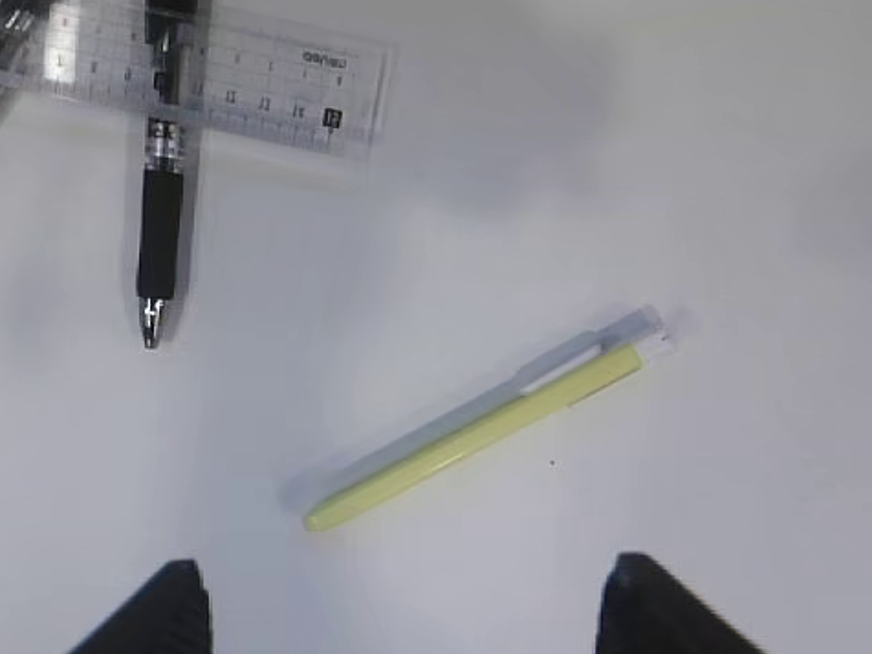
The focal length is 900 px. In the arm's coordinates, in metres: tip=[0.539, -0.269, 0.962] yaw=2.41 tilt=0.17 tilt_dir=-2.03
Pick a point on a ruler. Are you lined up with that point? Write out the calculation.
Ruler: pixel (295, 85)
Spot straight below the gripper: (412, 335)
Offset right in the image ≈ -0.034 m
Offset up in the image ≈ 0.074 m
Image right, in the arm's axes = (cos(yaw), sin(yaw)) = (cos(2.41), sin(2.41)) = (-0.744, 0.668)
Image up, in the arm's axes = (-sin(yaw), cos(yaw)) = (-0.668, -0.744)
Move = offset right × image right + offset up × image up = -0.034 × (-0.744, 0.668) + 0.074 × (-0.668, -0.744) = (-0.024, -0.078) m
Target = tip + move = (0.539, -0.269) + (-0.024, -0.078) = (0.515, -0.347) m
Distance to move = √((-0.024)² + (-0.078)²) = 0.082 m
Lined up (within 0.02 m)? 0.082 ≥ 0.02, so no
